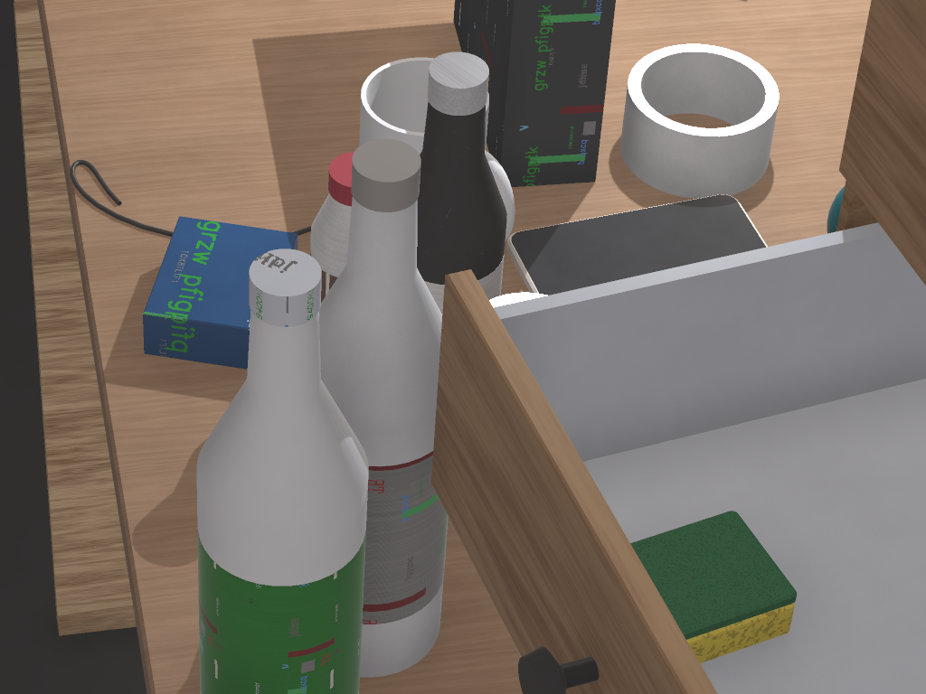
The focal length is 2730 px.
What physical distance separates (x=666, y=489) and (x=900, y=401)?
134mm

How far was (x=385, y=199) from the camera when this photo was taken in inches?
46.55

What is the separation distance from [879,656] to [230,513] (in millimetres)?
290

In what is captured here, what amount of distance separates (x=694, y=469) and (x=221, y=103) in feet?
1.768

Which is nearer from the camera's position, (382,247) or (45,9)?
(382,247)

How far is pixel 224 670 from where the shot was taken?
125.6cm

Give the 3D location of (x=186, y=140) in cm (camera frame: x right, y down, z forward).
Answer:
(-16.9, -12.6, 166.8)

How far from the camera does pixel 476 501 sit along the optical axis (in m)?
1.199

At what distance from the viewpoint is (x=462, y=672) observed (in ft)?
4.491

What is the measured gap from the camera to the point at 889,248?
4.108 ft

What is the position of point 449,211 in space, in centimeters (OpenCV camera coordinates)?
(-0.7, -6.9, 138.6)

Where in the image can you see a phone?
[631, 243]

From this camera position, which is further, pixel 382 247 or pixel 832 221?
pixel 832 221

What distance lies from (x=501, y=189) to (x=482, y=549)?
1.227ft

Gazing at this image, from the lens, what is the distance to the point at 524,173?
1.645 m

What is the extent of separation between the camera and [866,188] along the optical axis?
1198 mm

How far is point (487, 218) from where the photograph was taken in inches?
54.97

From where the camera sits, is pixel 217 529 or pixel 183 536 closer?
pixel 217 529
